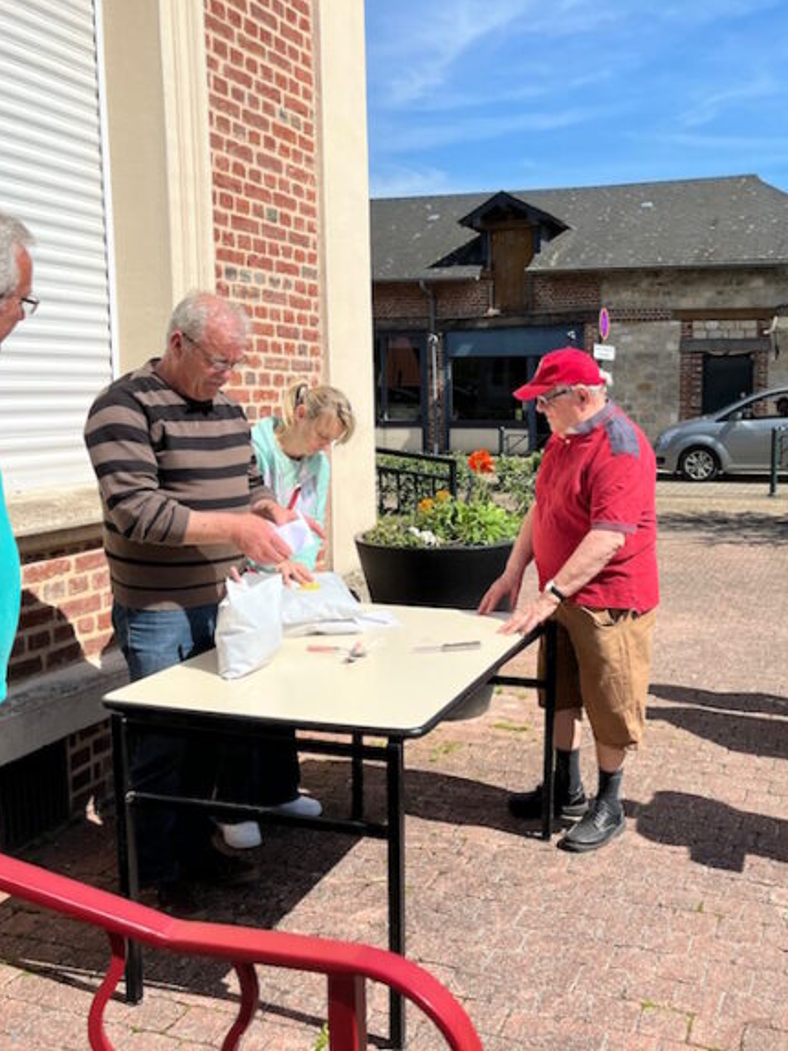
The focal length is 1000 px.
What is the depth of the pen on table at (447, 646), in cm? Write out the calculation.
Endpoints: (413, 649), (481, 644)
Actual span: about 23.2 cm
Span in pixels = sqrt((481 - 413)^2 + (649 - 644)^2) = 68 px
Distance = focal length * actual span / span in pixels = 1000 * 23.2 / 68 = 341.2 cm
